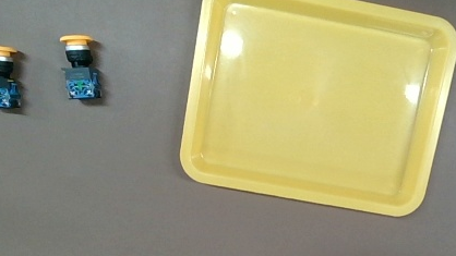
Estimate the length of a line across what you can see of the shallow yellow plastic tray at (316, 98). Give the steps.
Real span ≈ 33.4 cm
Opposite edges: (192, 74), (441, 121)
Span in the image = √((441 − 192)² + (121 − 74)²) = 253 px
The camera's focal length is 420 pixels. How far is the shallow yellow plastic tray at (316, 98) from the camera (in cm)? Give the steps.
Distance from the camera = focal length × real span / span in the image = 420 × 33.4 / 253 = 55.4 cm
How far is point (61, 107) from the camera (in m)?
0.57
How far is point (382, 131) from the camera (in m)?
0.58
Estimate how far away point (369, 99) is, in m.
0.57
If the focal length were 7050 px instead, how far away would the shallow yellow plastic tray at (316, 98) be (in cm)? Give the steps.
Distance from the camera = focal length × real span / span in the image = 7050 × 33.4 / 253 = 930.7 cm
